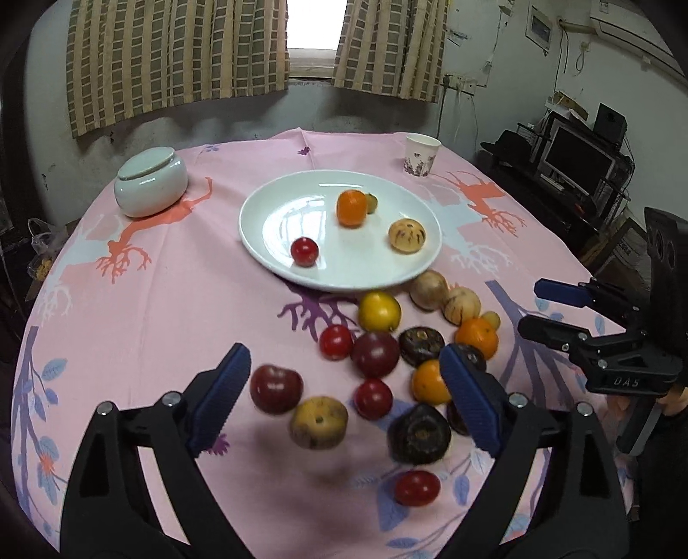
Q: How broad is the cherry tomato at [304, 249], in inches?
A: Roughly 1.1 in.
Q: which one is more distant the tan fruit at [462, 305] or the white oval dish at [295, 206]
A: The white oval dish.
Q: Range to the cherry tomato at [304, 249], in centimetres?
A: Roughly 27.1 cm.
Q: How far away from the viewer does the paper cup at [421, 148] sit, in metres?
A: Roughly 0.440 m.
